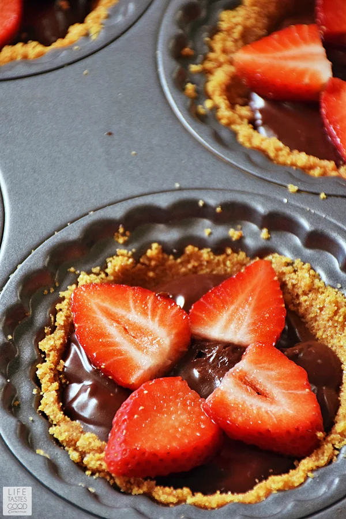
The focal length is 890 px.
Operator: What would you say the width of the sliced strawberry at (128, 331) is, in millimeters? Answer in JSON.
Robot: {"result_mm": 32}
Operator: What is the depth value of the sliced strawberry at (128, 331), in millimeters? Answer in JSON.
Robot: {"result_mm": 234}
